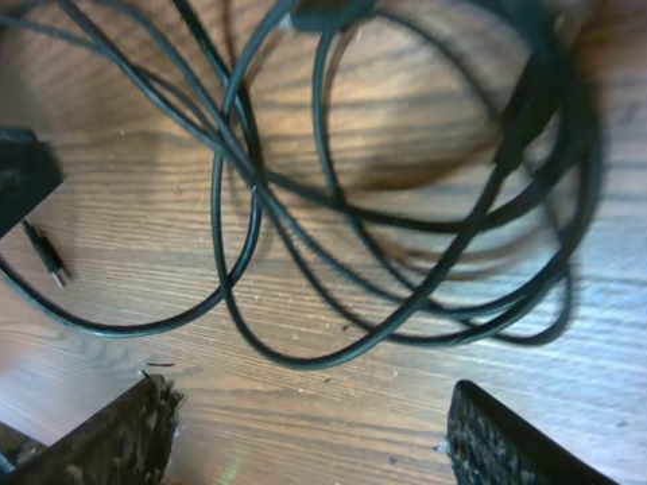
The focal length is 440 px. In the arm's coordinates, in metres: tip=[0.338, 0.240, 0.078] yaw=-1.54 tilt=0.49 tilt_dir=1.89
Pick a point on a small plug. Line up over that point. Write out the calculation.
Small plug: pixel (42, 244)
Spot straight below the gripper: (427, 224)
Gap right in the image ≈ -0.276 m
Gap up in the image ≈ -0.094 m
Image right, in the arm's axes = (cos(yaw), sin(yaw)) = (cos(-1.54), sin(-1.54)) = (0.031, -1.000)
Image up, in the arm's axes = (-sin(yaw), cos(yaw)) = (1.000, 0.031)
Move = gap right * image right + gap up * image up = -0.276 * (0.031, -1.000) + (-0.094) * (1.000, 0.031) = (-0.103, 0.273) m
Target = tip + move = (0.338, 0.240) + (-0.103, 0.273) = (0.235, 0.513) m
Length of the move = sqrt((-0.103)^2 + 0.273^2) = 0.292 m
Lined up before the move (within 0.02 m)? 0.292 >= 0.02, so no
